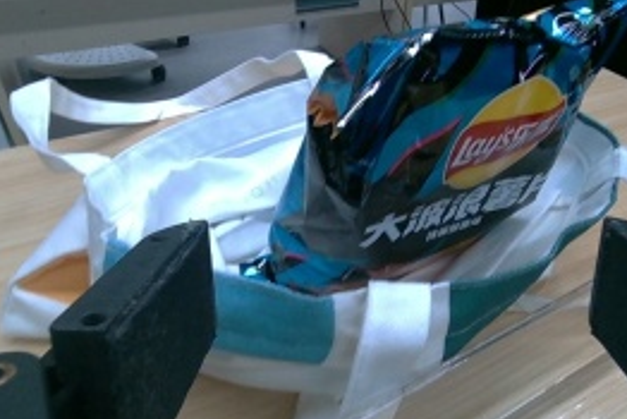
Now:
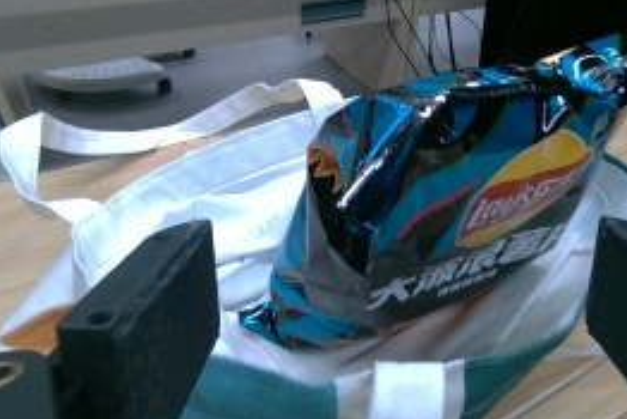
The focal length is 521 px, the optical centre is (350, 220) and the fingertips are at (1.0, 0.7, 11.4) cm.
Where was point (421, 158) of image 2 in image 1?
[410, 93]
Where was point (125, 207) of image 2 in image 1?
[133, 163]
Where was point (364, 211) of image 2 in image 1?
[360, 150]
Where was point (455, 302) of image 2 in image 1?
[444, 251]
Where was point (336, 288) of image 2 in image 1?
[332, 228]
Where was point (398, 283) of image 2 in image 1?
[390, 220]
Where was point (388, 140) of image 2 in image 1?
[381, 72]
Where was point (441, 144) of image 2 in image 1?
[429, 81]
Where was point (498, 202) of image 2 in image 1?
[481, 141]
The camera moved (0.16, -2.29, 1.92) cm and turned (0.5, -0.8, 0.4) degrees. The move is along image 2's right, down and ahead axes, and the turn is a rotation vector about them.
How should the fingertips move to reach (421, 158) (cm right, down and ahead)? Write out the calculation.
Match in image 1: (410, 93)
Lens distortion: small
Without the rotation = (410, 93) rotated by (-0.5, 0.8, -0.4) degrees = (416, 97)
Disparity in y = 97 - 158 = -61 px
Pixels from centre = 97 - 220 = -123 px
Depth = (focal length * move down - pixels from centre * move ahead) / disparity = (521 * (-2.29) - (-123) * 1.92) / (-61) = (-1193.09 - (-236.16)) / (-61) = -956.93 / (-61) = 15.7 cm
Right of the camera = (x - centre x) * depth / focal length = (421 - 350) * 15.7 / 521 = 2.1 cm
Down from the camera = (y - centre y) * depth / focal length = (158 - 220) * 15.7 / 521 = -1.9 cm
Offset = (right, down, depth) - fingertips = (2.1, -1.9, 15.7) - (1.0, 0.7, 11.4) = (1.1, -2.6, 4.3) cm
If I closed now, would that point be between the fingertips? no
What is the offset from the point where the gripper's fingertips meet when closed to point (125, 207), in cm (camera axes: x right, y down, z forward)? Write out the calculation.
Match in image 1: (133, 163)
Lens distortion: small
Without the rotation = (133, 163) rotated by (-0.5, 0.8, -0.4) degrees = (141, 169)
Disparity in y = 169 - 207 = -38 px
Pixels from centre = 169 - 220 = -51 px
Depth = (focal length * move down - pixels from centre * move ahead) / disparity = (521 * (-2.29) - (-51) * 1.92) / (-38) = (-1193.09 - (-97.92)) / (-38) = -1095.17 / (-38) = 28.8 cm
Right of the camera = (x - centre x) * depth / focal length = (125 - 350) * 28.8 / 521 = -12.4 cm
Down from the camera = (y - centre y) * depth / focal length = (207 - 220) * 28.8 / 521 = -0.7 cm
Offset = (right, down, depth) - fingertips = (-12.4, -0.7, 28.8) - (1.0, 0.7, 11.4) = (-13.4, -1.4, 17.4) cm
If I closed now, would that point be between the fingertips? no
